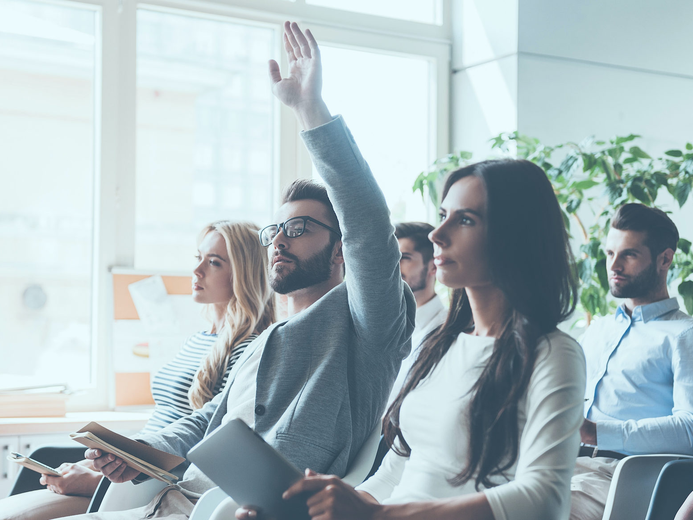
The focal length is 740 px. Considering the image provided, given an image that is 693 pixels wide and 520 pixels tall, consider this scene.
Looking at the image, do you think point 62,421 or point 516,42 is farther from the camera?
point 516,42

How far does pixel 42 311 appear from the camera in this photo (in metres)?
3.54

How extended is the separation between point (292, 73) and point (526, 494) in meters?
0.91

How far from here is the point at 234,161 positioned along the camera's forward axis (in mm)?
3927

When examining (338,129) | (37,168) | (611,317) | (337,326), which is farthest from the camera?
(37,168)

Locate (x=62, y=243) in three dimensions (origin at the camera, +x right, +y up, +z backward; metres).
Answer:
(-1.38, 0.08, -3.59)

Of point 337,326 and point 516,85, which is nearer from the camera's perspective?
point 337,326

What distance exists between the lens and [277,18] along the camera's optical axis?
13.0ft

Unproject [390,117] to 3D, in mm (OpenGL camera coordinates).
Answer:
(260, 836, -4327)

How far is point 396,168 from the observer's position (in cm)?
432

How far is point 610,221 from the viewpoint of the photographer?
130 inches

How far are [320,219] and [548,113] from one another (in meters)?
2.54

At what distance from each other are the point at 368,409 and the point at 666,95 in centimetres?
338

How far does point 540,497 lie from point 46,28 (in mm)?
3380

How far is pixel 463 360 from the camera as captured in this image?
126 cm

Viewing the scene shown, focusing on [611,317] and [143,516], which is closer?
[143,516]

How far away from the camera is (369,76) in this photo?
4269 mm

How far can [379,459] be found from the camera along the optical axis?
1829mm

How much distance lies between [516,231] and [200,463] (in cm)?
63

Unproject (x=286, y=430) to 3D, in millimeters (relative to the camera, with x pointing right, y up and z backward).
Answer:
(-127, -360, -1553)

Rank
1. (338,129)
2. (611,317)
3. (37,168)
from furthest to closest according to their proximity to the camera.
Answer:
(37,168) → (611,317) → (338,129)

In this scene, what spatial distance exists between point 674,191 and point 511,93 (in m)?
1.15

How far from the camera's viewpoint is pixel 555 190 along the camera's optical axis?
3.45 metres
